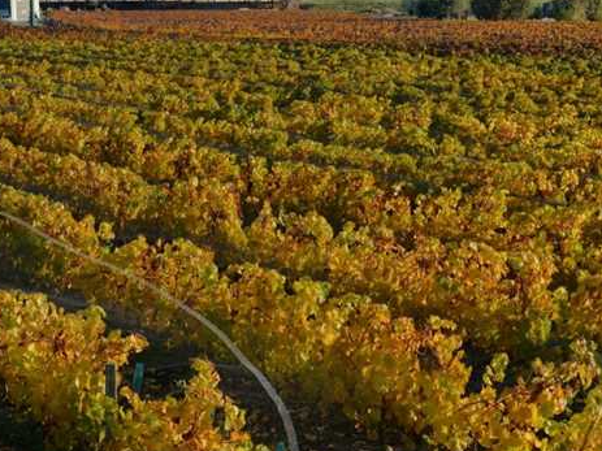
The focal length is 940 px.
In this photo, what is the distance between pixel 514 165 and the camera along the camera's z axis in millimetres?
21584

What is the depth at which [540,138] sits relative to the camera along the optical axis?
2673 centimetres

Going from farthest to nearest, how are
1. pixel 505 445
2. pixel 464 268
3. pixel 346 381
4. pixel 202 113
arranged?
pixel 202 113 > pixel 464 268 > pixel 346 381 > pixel 505 445

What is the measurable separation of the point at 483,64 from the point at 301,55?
41.4 ft

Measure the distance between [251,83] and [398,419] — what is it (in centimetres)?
3357

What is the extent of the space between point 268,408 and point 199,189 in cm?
687

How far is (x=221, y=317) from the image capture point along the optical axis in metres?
12.7

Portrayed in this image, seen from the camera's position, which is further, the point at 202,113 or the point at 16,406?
the point at 202,113

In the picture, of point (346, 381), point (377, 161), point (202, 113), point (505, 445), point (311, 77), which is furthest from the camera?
point (311, 77)

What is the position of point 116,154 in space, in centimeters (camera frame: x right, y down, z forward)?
(-461, -180, 2386)

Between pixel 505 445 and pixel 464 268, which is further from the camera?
pixel 464 268

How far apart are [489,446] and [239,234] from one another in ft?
25.1

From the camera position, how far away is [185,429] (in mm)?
9383

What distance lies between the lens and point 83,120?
31.4 m

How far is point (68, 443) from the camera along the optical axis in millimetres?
11059

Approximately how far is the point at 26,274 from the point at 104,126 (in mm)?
12992

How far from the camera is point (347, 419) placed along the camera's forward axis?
40.1ft

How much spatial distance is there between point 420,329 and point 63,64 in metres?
40.4

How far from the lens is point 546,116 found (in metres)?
31.9

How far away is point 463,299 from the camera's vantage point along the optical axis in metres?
12.9

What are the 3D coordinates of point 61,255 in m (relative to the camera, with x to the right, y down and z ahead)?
(-3.71, 0.45, 14.97)

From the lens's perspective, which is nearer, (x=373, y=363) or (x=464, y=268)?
(x=373, y=363)

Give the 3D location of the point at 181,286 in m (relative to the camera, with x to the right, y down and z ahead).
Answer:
(-1.65, 0.84, 13.29)
